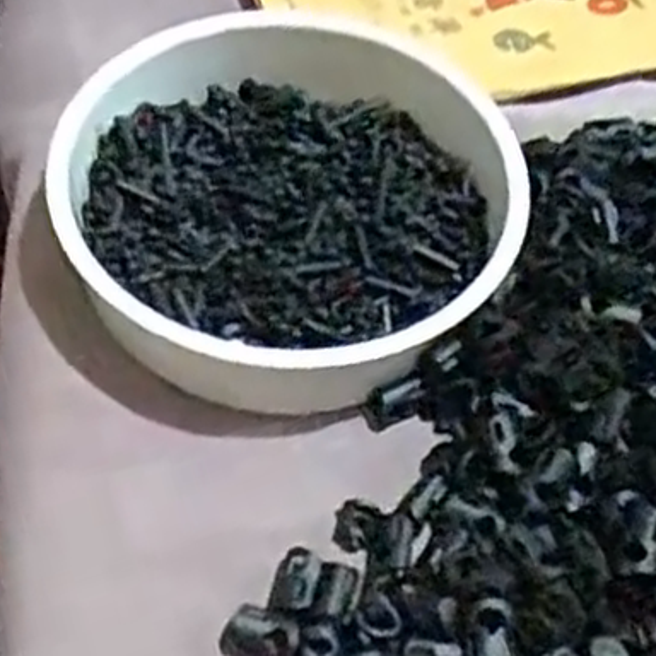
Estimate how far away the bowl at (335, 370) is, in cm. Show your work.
Endpoints: (46, 210), (529, 210)
Actual size: about 17.4 cm
Apparent size = 529 - 46 = 483 px
Focal length: about 1160 px
Distance = focal length * actual size / apparent size = 1160 * 17.4 / 483 = 41.8 cm
